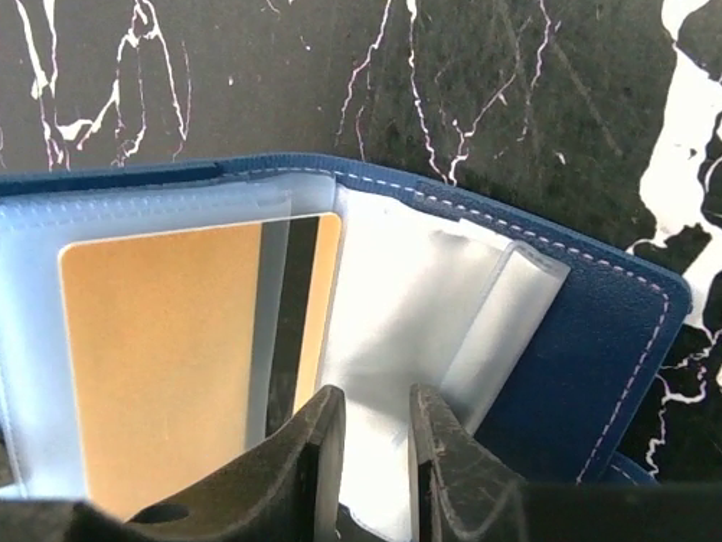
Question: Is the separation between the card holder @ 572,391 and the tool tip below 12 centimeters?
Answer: Yes.

